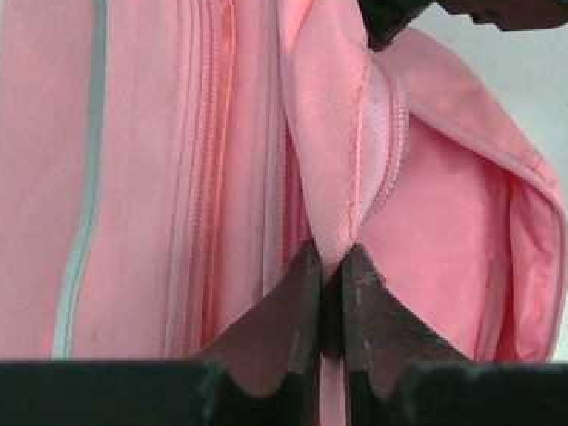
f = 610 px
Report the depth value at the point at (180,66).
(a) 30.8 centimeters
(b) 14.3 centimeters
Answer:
b
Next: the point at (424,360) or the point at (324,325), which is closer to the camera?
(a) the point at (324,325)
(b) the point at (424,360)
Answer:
b
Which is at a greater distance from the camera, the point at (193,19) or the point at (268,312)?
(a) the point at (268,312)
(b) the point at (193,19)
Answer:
b
